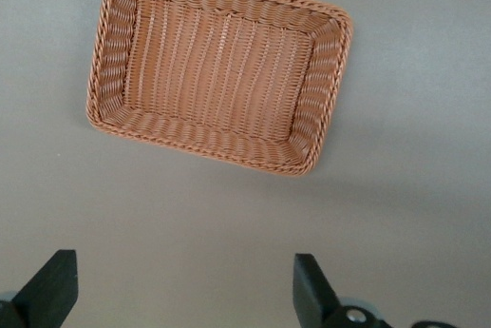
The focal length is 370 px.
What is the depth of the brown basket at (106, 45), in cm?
51.5
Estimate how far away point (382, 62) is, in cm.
56.8
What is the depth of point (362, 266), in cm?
62.9
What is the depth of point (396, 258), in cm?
62.5
